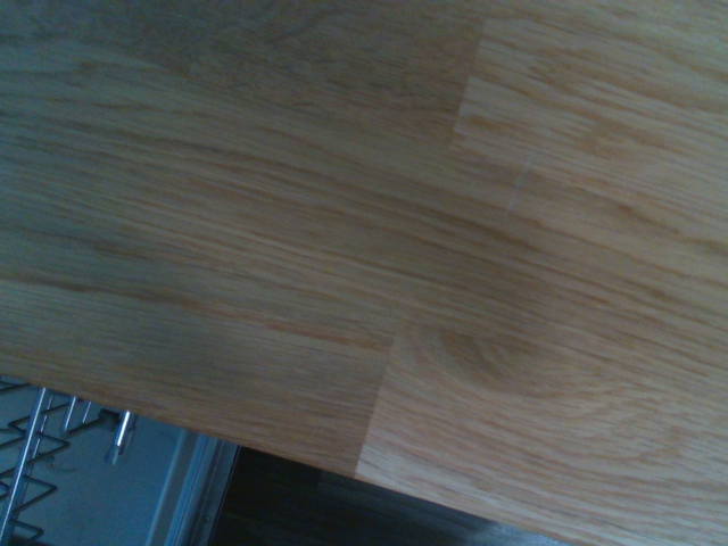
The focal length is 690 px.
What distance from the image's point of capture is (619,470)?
209 mm

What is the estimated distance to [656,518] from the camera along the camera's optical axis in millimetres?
209

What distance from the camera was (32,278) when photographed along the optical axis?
210 millimetres

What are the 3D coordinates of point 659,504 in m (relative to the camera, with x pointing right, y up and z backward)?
(0.088, -0.071, -0.209)

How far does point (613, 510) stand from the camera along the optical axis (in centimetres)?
20.9

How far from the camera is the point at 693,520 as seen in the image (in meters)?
0.209

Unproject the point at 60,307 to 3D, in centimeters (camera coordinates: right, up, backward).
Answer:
(-9.2, -1.2, -21.0)

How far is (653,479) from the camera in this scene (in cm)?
20.9

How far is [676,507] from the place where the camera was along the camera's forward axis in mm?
209

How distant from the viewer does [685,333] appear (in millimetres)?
210

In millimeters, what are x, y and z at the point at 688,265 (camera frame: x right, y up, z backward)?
(98, 0, -211)

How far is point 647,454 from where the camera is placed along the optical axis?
0.209m
